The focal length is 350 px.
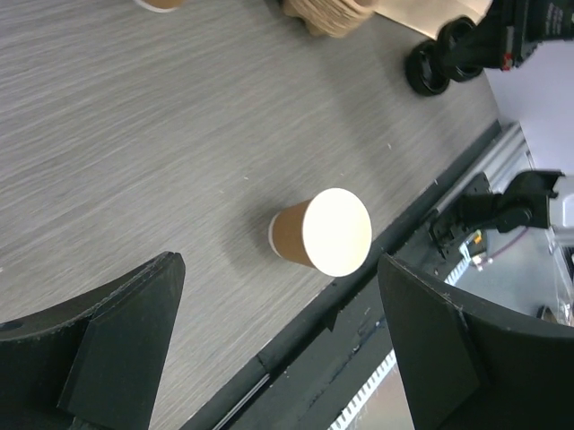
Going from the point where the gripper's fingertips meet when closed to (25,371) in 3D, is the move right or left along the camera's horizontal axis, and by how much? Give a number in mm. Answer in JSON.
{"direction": "left", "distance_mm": 41}

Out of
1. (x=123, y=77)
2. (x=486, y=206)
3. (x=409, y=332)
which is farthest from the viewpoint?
(x=486, y=206)

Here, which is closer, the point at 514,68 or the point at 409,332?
the point at 409,332

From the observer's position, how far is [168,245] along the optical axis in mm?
351

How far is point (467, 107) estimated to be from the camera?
0.666 metres

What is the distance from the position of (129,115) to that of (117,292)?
0.291 m

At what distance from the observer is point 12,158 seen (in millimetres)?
288

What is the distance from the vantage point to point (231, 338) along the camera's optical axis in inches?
14.98

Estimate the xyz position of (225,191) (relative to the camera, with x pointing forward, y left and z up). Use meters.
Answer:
(0.389, 0.069, 0.028)

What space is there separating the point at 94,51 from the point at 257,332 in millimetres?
330

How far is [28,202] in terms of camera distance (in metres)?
0.292

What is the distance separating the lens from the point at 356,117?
0.505 m

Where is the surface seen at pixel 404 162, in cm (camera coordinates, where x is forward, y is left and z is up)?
(55.5, -18.5, 8.6)

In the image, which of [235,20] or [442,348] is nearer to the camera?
[442,348]

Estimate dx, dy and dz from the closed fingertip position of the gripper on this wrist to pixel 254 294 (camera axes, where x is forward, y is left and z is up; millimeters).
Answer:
(249, 35, -69)

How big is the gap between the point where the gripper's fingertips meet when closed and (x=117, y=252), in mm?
236

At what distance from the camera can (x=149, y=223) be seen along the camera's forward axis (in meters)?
0.343

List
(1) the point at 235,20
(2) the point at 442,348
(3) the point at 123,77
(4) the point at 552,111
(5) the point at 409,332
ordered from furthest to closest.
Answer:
(4) the point at 552,111, (1) the point at 235,20, (3) the point at 123,77, (5) the point at 409,332, (2) the point at 442,348

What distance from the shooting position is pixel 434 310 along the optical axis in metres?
0.095

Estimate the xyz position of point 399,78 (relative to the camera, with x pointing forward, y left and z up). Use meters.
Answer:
(0.563, -0.179, 0.223)

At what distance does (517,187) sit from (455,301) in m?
0.526

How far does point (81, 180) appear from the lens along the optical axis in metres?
0.314

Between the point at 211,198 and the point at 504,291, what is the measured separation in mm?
621

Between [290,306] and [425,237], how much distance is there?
10.76 inches

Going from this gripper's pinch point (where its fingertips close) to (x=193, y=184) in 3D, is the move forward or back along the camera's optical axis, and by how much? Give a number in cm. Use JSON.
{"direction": "forward", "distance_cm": 22.0}
